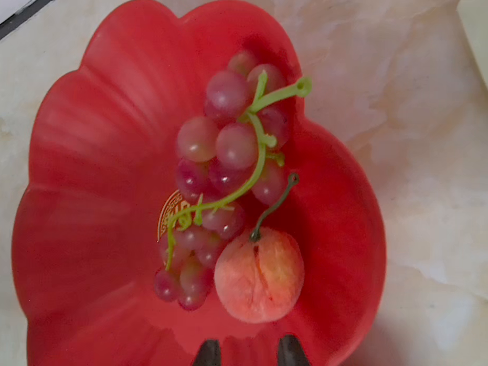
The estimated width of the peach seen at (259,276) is 0.041 meters.
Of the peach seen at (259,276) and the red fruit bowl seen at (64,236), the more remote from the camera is the red fruit bowl.
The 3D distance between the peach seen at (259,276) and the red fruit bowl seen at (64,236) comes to 0.182 meters.
